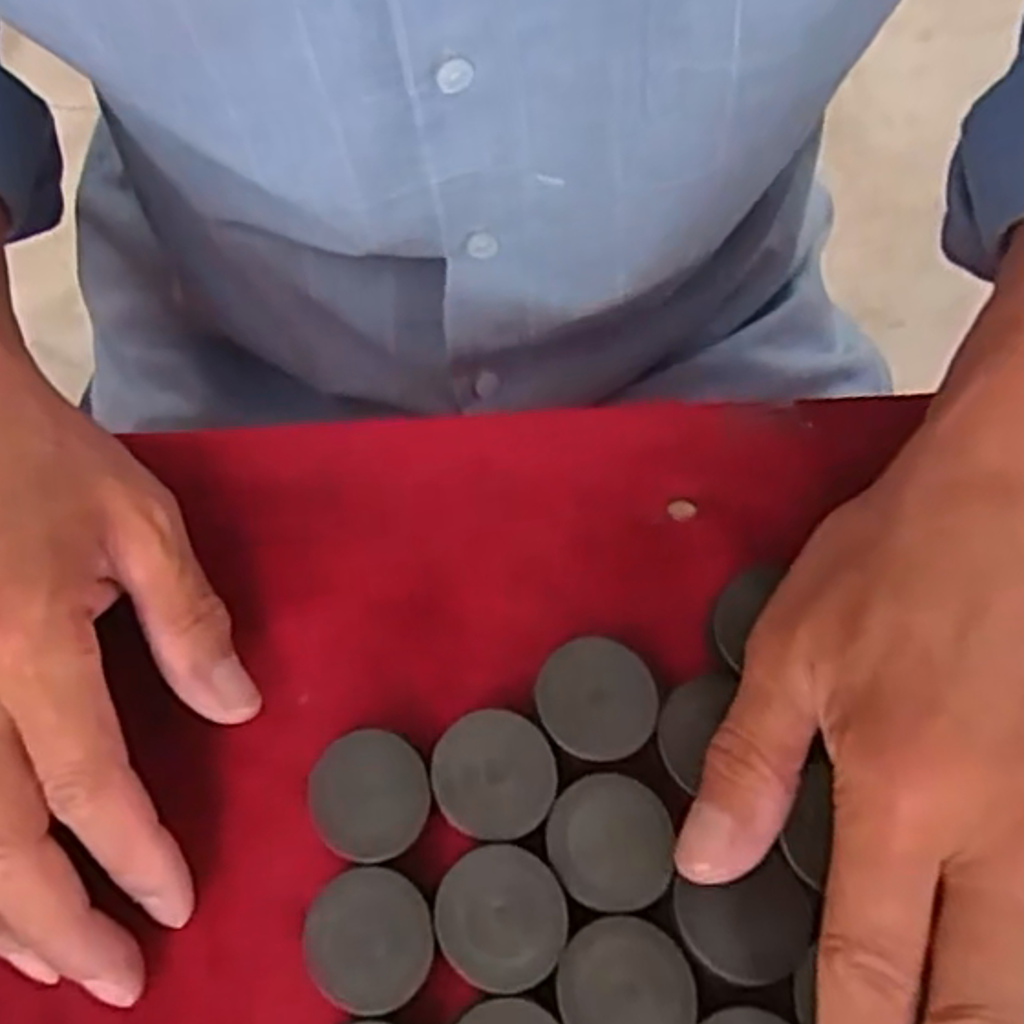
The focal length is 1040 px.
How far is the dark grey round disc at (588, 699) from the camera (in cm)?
28.4
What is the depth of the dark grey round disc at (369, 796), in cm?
28.1
